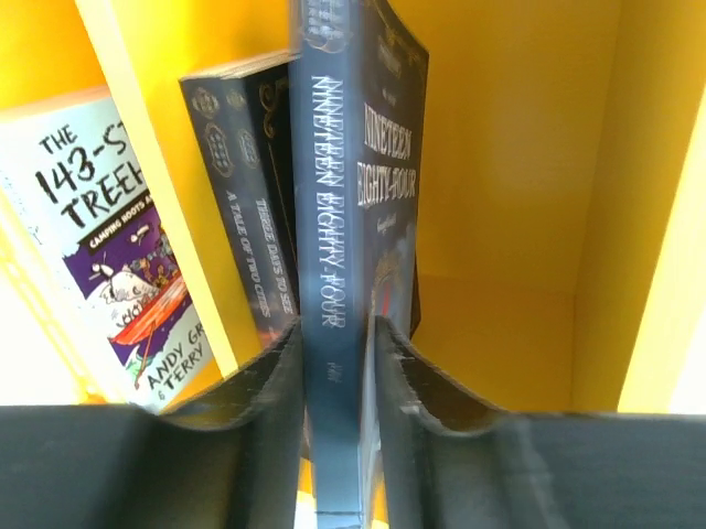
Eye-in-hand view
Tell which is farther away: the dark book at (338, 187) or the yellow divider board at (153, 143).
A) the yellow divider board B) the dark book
A)
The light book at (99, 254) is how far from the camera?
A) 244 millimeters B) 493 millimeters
A)
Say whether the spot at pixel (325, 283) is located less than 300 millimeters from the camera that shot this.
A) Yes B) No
A)
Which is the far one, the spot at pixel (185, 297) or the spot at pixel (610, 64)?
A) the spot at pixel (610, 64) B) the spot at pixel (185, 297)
B)
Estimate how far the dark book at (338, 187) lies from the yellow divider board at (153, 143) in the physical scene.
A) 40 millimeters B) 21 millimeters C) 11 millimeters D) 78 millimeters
D)
